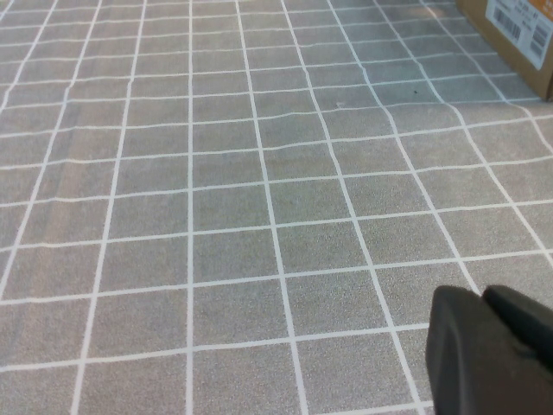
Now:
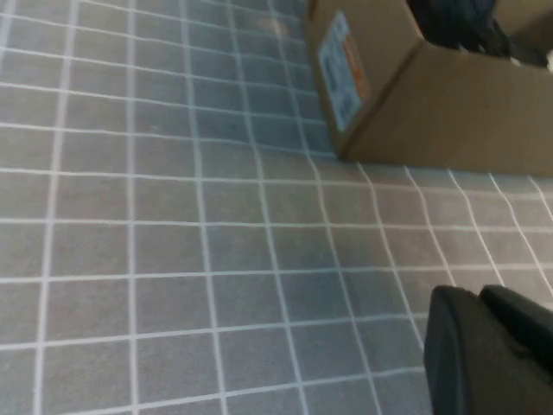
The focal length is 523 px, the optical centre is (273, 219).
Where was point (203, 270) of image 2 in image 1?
[428, 209]
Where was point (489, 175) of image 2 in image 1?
out of view
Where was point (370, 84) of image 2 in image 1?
out of view
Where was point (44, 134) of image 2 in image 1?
[244, 124]
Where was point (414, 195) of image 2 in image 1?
out of view
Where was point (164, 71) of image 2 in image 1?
[335, 63]
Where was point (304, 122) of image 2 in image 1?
[492, 76]
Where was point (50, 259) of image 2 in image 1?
[272, 216]
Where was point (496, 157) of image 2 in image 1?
out of view
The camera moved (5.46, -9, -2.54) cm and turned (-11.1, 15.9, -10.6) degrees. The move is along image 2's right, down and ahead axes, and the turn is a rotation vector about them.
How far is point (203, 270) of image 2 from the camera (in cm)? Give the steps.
Same point in image 1: (428, 209)
Lens distortion: small
Corrected for the turn = (428, 209) rotated by (11.1, -15.9, 10.6) degrees = (289, 124)
Shift in y = 124 - 270 = -146 px
Pixels from centre = 124 - 219 = -95 px
Depth = (focal length × move down - pixels from centre × move ahead) / shift = (523 × (-9) - (-95) × (-2.54)) / (-146) = (-4707 - 241.3) / (-146) = -4948.3 / (-146) = 33.9 cm
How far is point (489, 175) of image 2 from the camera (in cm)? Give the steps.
Same point in image 1: out of view, so can't triangulate
Depth by eye ≈ 49.8 cm
